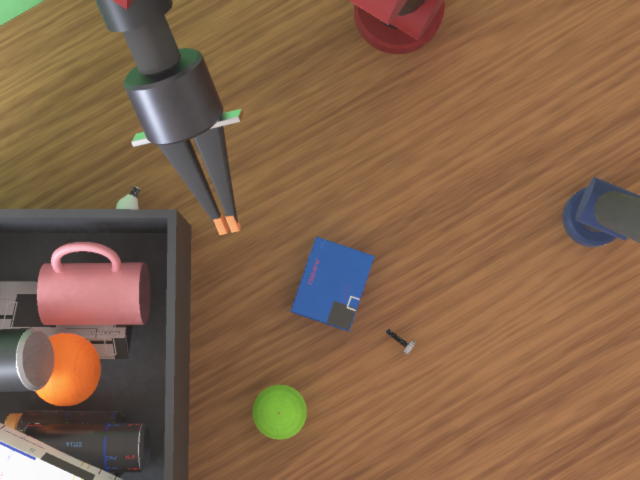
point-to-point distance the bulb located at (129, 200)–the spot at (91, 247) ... 14 centimeters.
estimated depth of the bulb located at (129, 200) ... 154 centimeters.
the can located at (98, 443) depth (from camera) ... 140 centimeters.
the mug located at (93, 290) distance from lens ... 143 centimeters.
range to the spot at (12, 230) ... 153 centimeters.
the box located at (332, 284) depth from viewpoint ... 153 centimeters.
